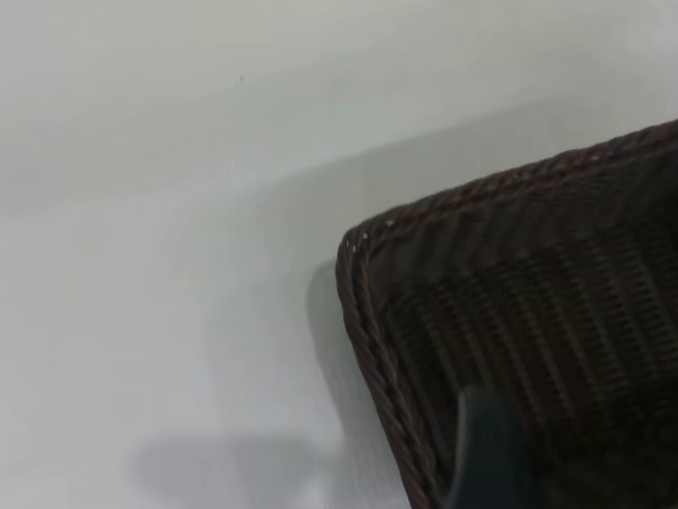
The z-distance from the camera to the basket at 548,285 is forty-nine centimetres.
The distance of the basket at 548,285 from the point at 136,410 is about twenty-seven centimetres.
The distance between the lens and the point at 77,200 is forty-eight centimetres.
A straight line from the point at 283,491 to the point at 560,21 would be thirty-nine centimetres long.
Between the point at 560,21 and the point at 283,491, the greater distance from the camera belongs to the point at 560,21.
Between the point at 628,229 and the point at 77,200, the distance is thirty-six centimetres.
